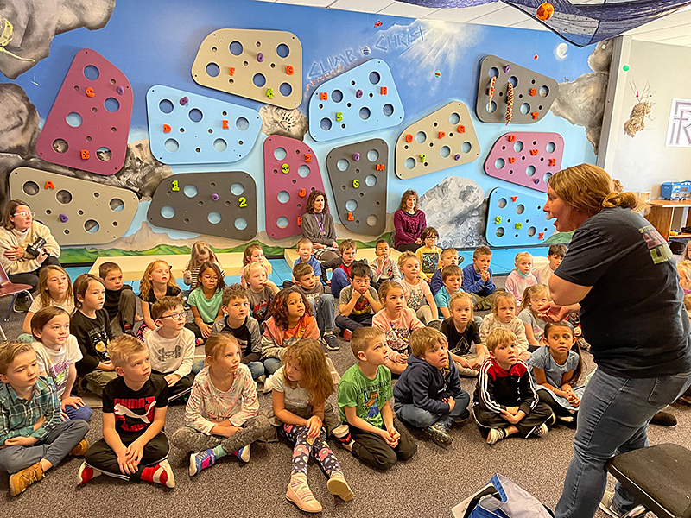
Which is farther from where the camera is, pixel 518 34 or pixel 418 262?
pixel 518 34

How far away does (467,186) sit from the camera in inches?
250

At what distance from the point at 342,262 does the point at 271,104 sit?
2.13 metres

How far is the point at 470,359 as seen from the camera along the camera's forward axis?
3238 millimetres

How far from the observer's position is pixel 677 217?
7.35 metres

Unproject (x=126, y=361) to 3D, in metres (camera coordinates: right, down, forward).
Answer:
(-0.96, 0.45, 2.10)

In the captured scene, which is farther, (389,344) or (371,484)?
(389,344)

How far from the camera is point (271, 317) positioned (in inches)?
124

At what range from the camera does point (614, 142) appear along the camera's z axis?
265 inches

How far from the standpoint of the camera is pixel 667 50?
6730mm

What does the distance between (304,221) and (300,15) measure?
2.28 metres

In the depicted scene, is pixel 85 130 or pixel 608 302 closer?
pixel 608 302

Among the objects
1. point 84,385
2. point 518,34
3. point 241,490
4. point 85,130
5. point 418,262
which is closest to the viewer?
point 241,490

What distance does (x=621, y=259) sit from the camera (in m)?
1.49

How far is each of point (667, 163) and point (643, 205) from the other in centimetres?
673

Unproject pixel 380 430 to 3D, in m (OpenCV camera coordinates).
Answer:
(0.17, 0.83, 2.33)

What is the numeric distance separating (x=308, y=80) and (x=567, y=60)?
3.56 metres

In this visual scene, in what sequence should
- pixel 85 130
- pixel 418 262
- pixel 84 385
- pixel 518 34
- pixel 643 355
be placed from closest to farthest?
pixel 643 355, pixel 84 385, pixel 418 262, pixel 85 130, pixel 518 34

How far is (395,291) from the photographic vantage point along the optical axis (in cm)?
322

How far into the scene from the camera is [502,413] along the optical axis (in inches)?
100.0

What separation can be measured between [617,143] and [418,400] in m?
5.99

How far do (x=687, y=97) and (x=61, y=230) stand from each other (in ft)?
27.8

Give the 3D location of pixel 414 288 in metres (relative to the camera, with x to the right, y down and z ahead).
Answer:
(0.54, 0.23, 3.74)
